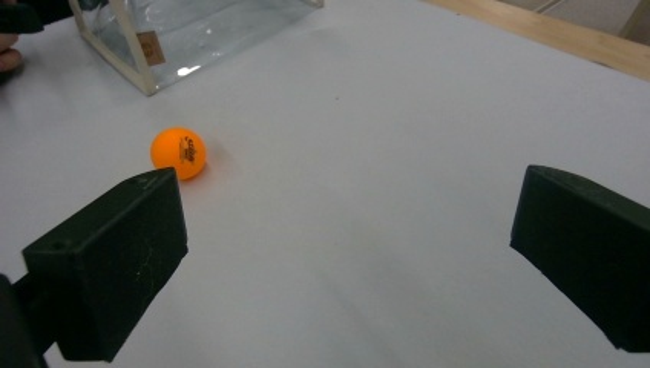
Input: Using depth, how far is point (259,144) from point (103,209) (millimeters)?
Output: Roughly 221 mm.
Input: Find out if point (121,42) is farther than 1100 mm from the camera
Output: No.
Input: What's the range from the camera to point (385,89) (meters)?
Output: Close to 0.315 m.
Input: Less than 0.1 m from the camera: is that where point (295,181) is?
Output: No.
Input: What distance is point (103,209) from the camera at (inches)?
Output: Point (103,209) sits about 2.6 in away.
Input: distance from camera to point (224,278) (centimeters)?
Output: The camera is 21.1 cm from point (224,278).
